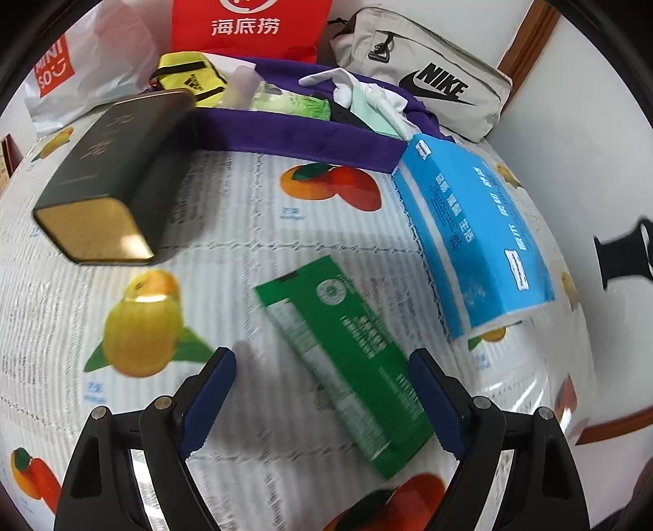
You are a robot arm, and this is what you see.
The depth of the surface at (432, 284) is 17.1 cm.
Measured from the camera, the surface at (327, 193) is 18.5 cm away.
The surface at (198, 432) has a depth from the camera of 6.6 cm.
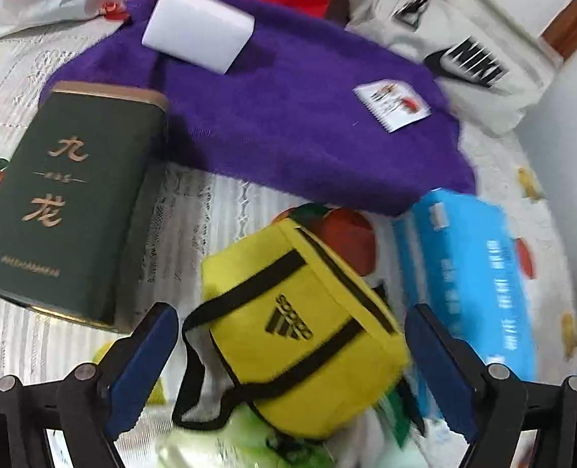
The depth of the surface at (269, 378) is 12.7 cm.
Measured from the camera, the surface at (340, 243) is 22.2 cm away.
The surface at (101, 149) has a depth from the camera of 12.3 cm.
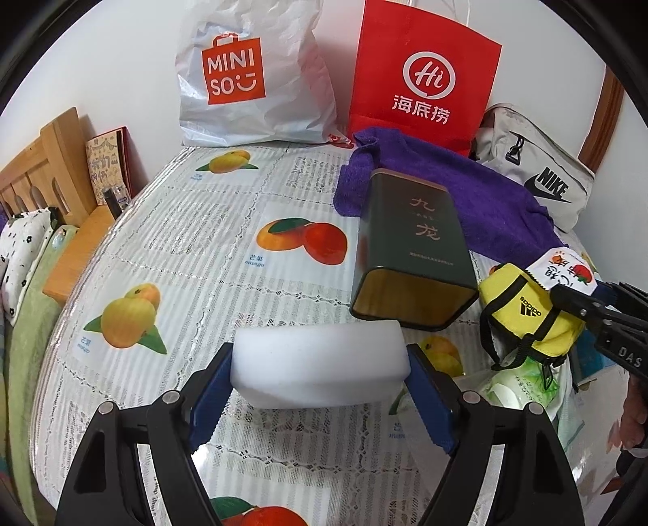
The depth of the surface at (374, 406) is 14.5 cm.
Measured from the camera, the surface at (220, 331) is 16.5 cm away.
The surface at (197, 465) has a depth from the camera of 10.8 cm.
